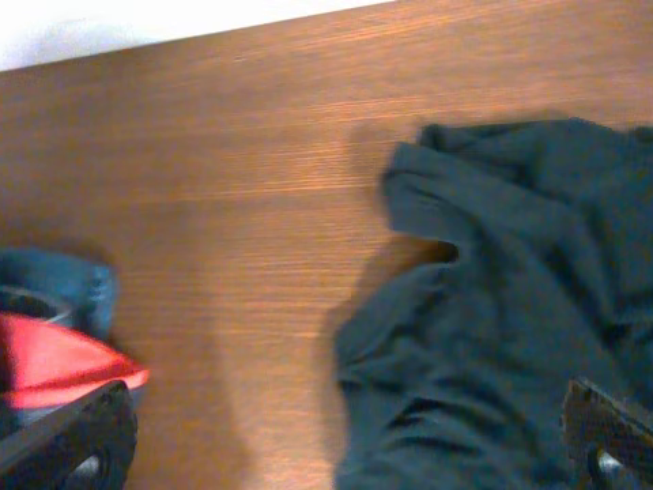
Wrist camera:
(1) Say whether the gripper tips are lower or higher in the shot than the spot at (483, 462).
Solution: higher
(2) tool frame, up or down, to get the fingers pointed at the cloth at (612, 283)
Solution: down
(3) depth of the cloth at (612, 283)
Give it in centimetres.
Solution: 25.6
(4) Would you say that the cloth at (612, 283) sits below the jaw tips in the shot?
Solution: no
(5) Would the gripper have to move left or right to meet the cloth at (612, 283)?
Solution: right
